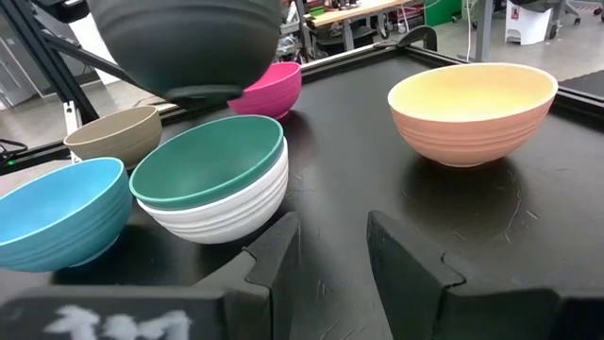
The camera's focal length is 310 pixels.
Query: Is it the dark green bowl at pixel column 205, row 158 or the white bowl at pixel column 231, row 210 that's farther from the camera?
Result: The dark green bowl
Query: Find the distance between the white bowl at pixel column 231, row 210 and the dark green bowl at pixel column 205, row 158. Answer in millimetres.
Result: 133 mm
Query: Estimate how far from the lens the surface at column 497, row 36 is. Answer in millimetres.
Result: 3506 mm
